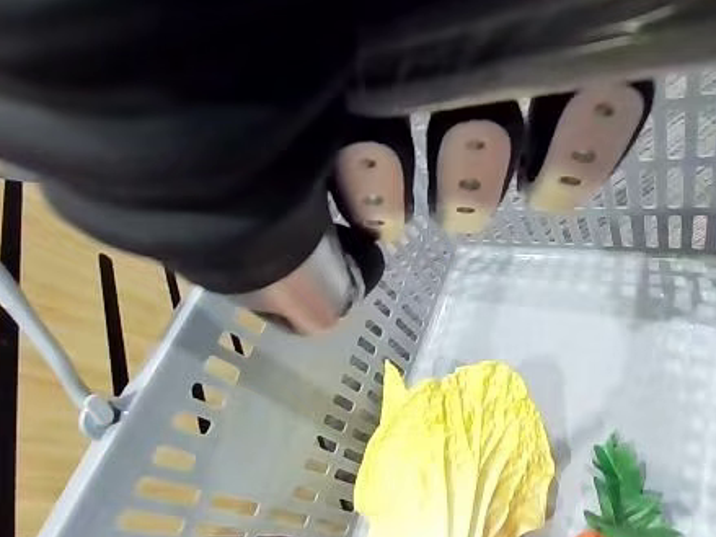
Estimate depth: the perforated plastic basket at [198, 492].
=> Close to 22.0 cm.
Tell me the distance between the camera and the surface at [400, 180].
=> 9.3 cm from the camera.
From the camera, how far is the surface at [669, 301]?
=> 30.2 cm from the camera.
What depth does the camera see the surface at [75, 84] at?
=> About 5.1 cm from the camera.
